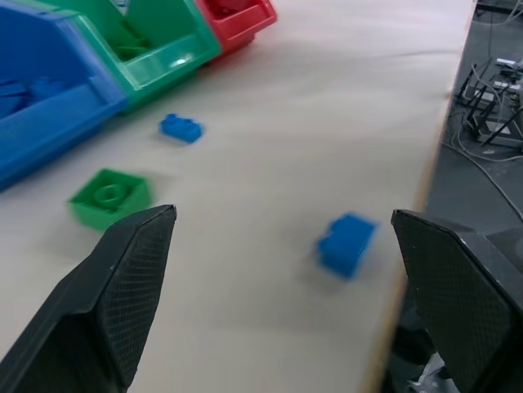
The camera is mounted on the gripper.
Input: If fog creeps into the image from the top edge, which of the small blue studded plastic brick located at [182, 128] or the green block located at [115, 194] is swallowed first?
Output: the small blue studded plastic brick
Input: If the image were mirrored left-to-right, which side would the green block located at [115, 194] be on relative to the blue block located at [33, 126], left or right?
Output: left
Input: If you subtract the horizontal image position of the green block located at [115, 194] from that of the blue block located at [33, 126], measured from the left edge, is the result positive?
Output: no
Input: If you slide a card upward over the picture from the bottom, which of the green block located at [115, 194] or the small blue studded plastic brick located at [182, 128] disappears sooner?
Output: the green block
